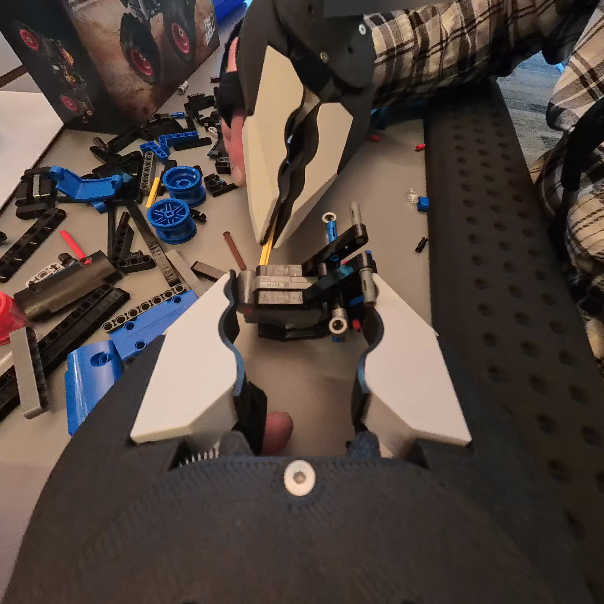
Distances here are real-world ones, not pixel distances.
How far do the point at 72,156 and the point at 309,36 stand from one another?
0.250 meters

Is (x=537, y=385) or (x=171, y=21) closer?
(x=537, y=385)

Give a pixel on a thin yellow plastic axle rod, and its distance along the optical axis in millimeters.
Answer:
[265, 254], 147 millimeters

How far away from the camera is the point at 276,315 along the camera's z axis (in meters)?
0.142

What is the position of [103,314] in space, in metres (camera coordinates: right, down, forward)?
(-0.130, 0.008, 0.165)

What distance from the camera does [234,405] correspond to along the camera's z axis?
0.071m

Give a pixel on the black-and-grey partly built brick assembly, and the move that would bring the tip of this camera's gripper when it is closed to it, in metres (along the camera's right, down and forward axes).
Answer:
(294, 294), offset (-0.004, 0.011, -0.017)

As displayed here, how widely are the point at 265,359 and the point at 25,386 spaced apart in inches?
5.01

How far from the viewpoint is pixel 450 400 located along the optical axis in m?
0.068

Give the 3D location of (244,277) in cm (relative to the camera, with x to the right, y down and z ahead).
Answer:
(-3.2, -1.3, 14.0)

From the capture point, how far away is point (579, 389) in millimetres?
147

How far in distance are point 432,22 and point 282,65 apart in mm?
217

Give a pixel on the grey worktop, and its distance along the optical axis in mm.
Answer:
(385, 183), 258 mm

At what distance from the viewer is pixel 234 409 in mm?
71

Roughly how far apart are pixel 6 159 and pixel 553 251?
1.569ft

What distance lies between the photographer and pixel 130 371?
0.076 meters

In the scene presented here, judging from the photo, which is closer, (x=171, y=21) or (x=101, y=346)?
(x=101, y=346)

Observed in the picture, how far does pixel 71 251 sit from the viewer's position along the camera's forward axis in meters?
0.194

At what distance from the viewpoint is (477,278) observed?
0.183 metres

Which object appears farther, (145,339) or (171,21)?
(171,21)

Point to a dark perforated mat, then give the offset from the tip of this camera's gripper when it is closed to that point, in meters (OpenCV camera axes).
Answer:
[510, 261], offset (0.157, -0.015, 0.040)
